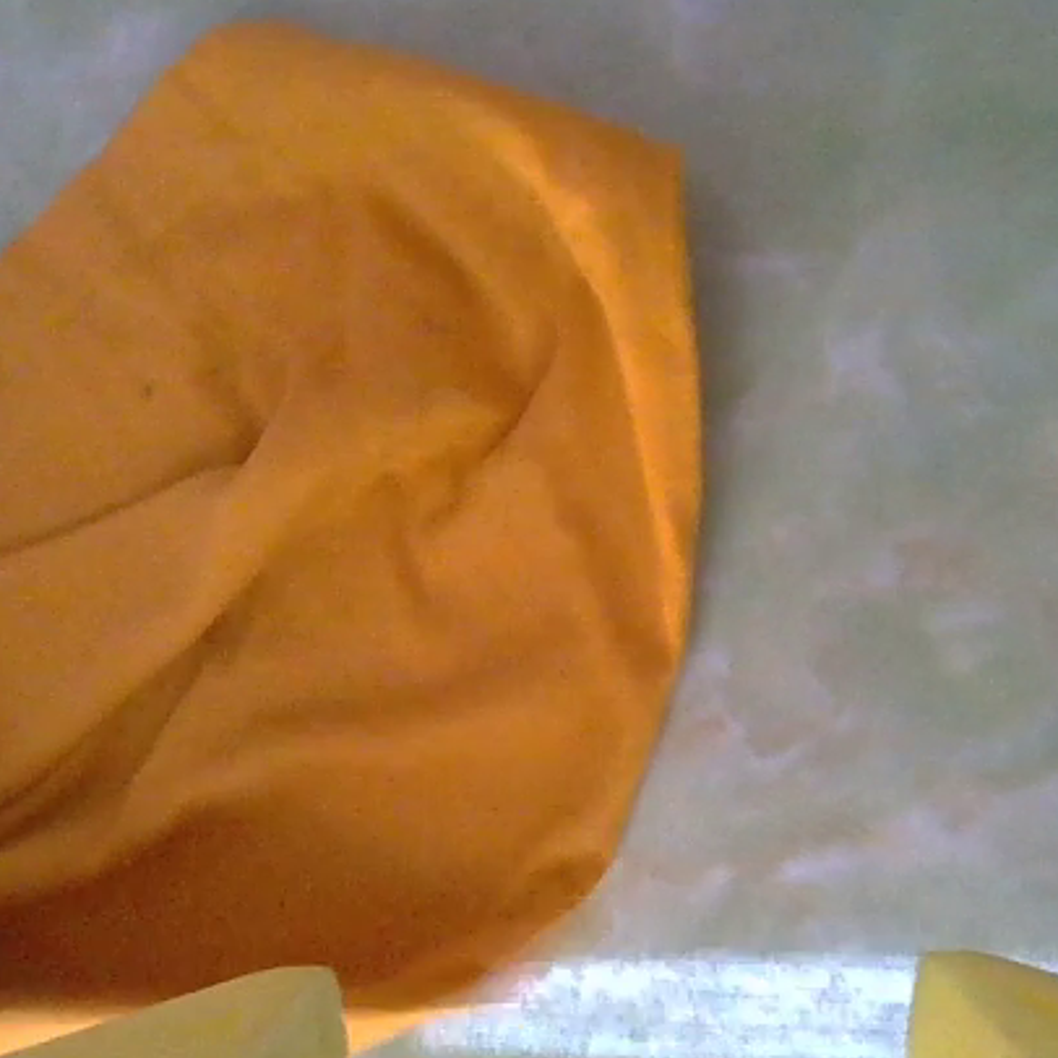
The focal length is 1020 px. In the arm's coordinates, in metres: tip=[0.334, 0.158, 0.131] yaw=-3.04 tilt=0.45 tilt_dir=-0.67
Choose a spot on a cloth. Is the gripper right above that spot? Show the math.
Cloth: pixel (228, 605)
Spot straight below the gripper: (815, 718)
Gap right in the image ≈ -0.128 m
Gap up in the image ≈ 0.023 m
Image right, in the arm's axes = (cos(yaw), sin(yaw)) = (cos(-3.04), sin(-3.04)) = (-0.995, -0.101)
Image up, in the arm's axes = (-sin(yaw), cos(yaw)) = (0.101, -0.995)
Move = gap right × image right + gap up × image up = -0.128 × (-0.995, -0.101) + 0.023 × (0.101, -0.995) = (0.130, -0.010) m
Goal = tip + move = (0.334, 0.158) + (0.130, -0.010) = (0.464, 0.148) m
Distance to move = √(0.130² + (-0.010)²) = 0.130 m
Lined up (within 0.02 m)? 0.130 ≥ 0.02, so no
